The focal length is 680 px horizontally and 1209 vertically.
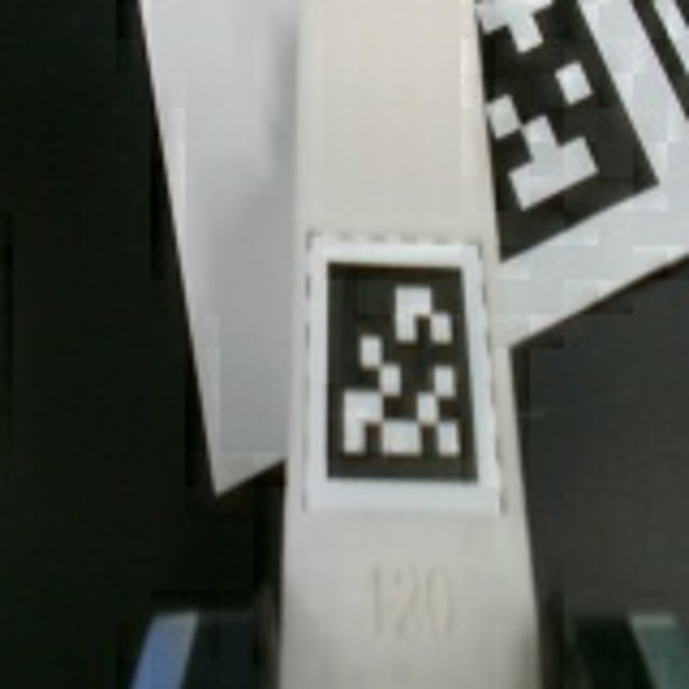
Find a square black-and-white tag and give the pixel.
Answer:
(402, 372)

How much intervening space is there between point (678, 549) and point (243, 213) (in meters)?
0.088

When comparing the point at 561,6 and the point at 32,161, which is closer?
the point at 32,161

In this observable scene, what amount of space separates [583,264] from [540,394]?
0.022 meters

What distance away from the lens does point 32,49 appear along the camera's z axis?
0.483ft

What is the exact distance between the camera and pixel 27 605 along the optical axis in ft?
0.356

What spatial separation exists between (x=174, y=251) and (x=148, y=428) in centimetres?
2.2

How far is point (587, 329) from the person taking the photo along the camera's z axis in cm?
13.3

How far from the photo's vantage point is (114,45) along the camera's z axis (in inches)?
5.89

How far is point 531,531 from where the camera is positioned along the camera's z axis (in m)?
0.118

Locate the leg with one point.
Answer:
(394, 221)

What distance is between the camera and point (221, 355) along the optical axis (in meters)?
0.126

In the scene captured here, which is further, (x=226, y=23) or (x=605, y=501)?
(x=226, y=23)

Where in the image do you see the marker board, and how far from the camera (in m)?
(243, 92), 0.148 m

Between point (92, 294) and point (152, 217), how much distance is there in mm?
14

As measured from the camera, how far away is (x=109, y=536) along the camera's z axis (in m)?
0.113

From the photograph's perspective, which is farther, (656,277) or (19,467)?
(656,277)

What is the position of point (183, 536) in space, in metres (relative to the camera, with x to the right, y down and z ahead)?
(-0.027, 0.018, 0.114)

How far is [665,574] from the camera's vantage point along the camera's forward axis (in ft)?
0.385

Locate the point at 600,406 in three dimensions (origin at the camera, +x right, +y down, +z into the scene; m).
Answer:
(0.048, 0.007, 0.127)
